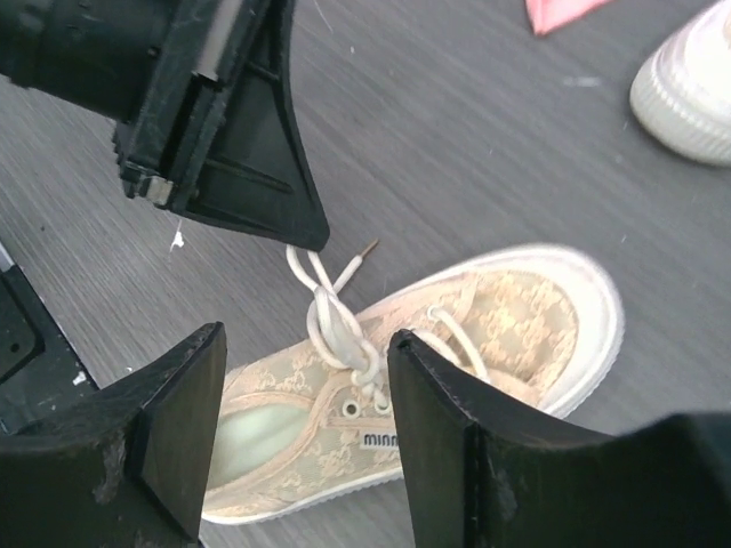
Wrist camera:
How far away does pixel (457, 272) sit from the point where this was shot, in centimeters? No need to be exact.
26 centimeters
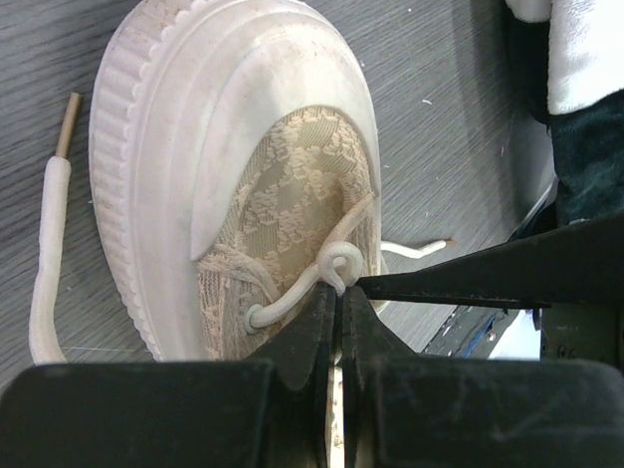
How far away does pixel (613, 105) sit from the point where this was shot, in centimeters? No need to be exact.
25 centimeters
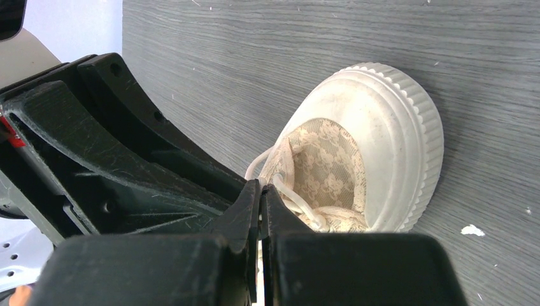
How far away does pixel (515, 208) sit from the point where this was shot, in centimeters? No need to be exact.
14 centimeters
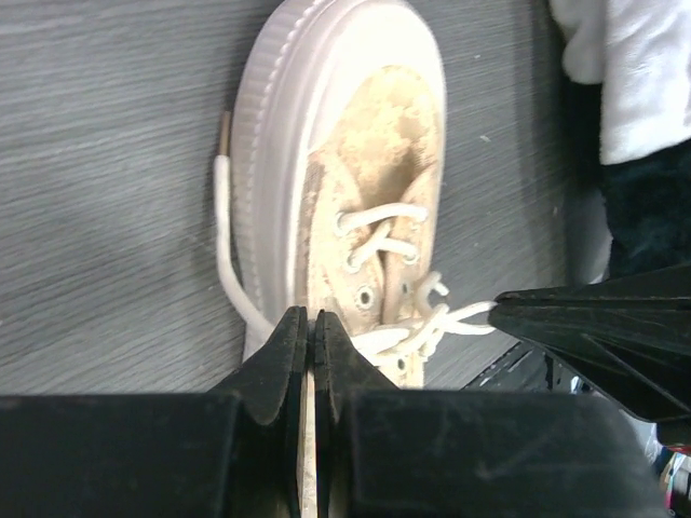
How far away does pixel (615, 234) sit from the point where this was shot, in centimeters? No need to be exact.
34 centimeters
